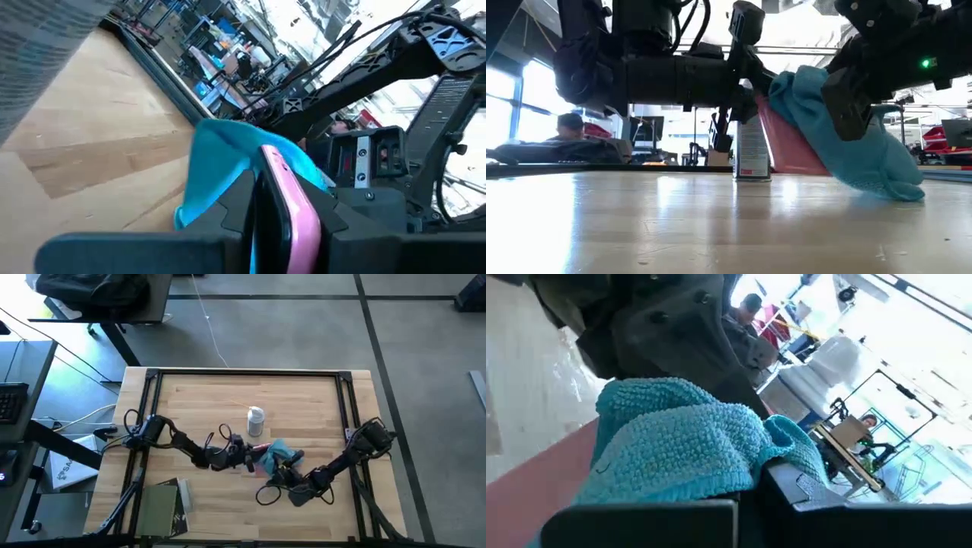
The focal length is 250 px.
From this vantage point, how far off is the pink phone at (x=292, y=213)? Use a full sentence.
Answer:
From the viewpoint of this photo, the pink phone at (x=292, y=213) is 2.5 inches away.
depth from camera for the spot at pixel (x=30, y=32)
Use a full sentence.
Answer:
Along the camera's viewing axis, the spot at pixel (x=30, y=32) is 3.3 inches out.
How far from the camera would you say the spot at pixel (x=61, y=180) is? Use a full sentence.
Answer:
Relative to the camera, the spot at pixel (x=61, y=180) sits at a depth of 7.5 inches.
How far would I have to move to get from the pink phone at (x=292, y=213) to the spot at pixel (x=72, y=15) in a straight line? Use a full sentence.
Answer:
The estimated distance from the spot at pixel (x=72, y=15) to the pink phone at (x=292, y=213) is 4.0 inches.
I need to know which of the spot at pixel (x=151, y=186) and the spot at pixel (x=101, y=201) is farther from the camera. Use a full sentence.
Answer:
Between the spot at pixel (x=101, y=201) and the spot at pixel (x=151, y=186), the one that lies farther from the camera is the spot at pixel (x=151, y=186).
How far is the spot at pixel (x=72, y=15) from me, looking through this camera? Use a full sentence.
Answer:
The distance between the lens and the spot at pixel (x=72, y=15) is 3.5 inches.
